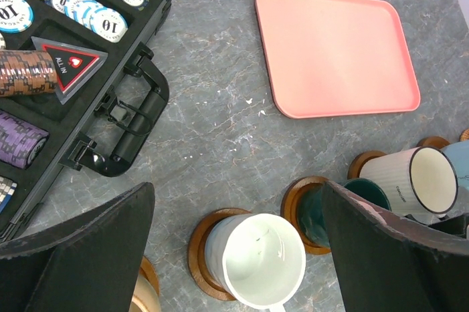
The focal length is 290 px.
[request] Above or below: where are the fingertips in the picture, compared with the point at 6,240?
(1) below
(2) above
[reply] 2
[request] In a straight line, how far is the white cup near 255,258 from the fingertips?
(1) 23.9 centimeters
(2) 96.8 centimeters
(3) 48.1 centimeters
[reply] 1
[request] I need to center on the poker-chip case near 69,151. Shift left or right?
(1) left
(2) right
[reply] 1
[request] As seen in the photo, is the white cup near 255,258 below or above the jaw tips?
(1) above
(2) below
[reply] 2
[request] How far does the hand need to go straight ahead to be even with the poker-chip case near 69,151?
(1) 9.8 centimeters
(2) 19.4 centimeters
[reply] 1
